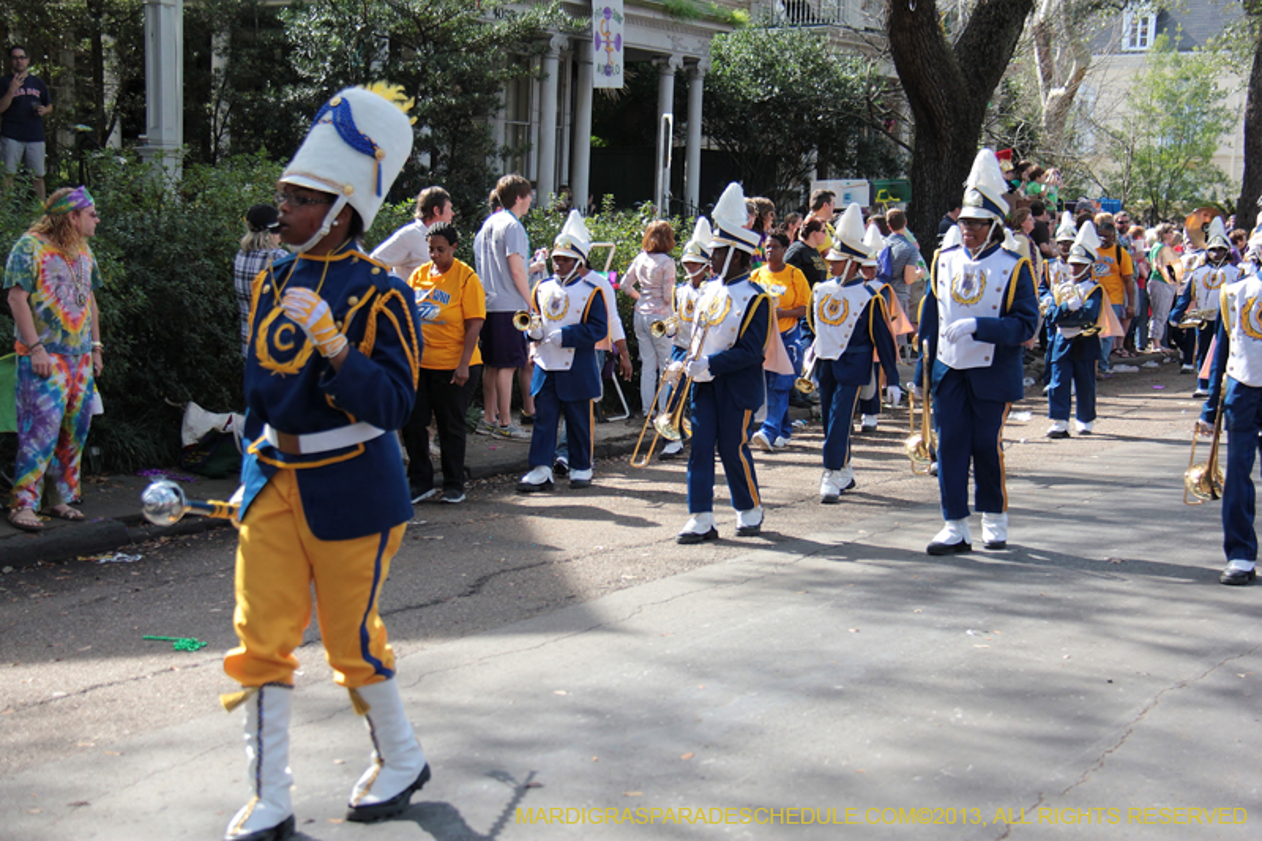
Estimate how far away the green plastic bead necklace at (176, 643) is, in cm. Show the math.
Opposite edges: (142, 639), (207, 643)
Physical size ≈ 28.5 cm
Size in the image = sqrt((207 - 142)^2 + (643 - 639)^2) = 65 px
Focal length ≈ 1220 px
Distance = focal length * physical size / size in the image = 1220 * 28.5 / 65 = 534.9 cm
